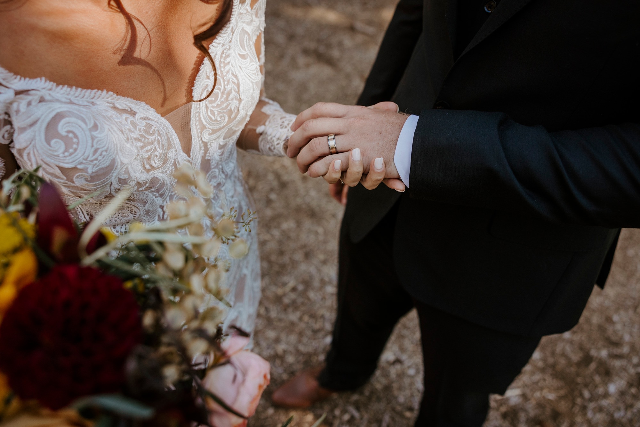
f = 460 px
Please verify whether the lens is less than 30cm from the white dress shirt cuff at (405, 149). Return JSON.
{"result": false}
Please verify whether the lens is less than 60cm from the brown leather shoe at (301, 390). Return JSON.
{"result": false}
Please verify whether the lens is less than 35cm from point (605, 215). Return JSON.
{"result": false}
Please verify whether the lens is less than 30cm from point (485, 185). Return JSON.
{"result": false}
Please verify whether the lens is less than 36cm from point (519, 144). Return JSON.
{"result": false}
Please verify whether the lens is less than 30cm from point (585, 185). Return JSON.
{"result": false}
